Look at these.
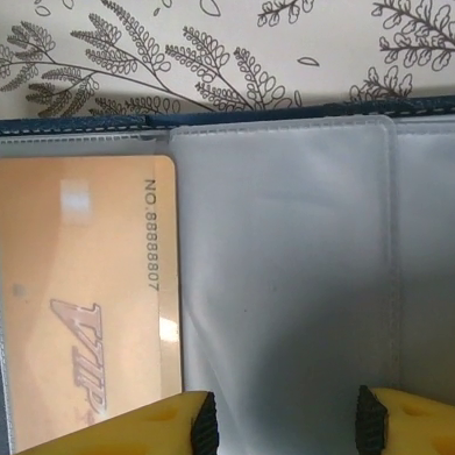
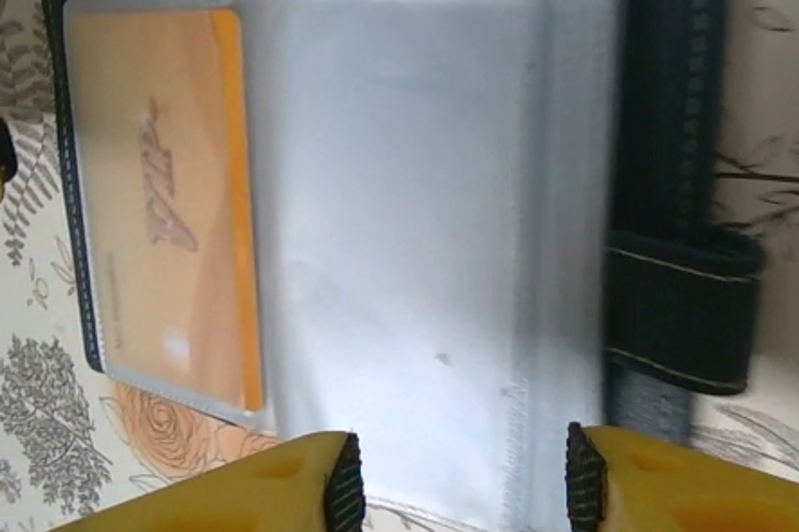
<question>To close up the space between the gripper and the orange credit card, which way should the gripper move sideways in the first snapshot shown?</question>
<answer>left</answer>
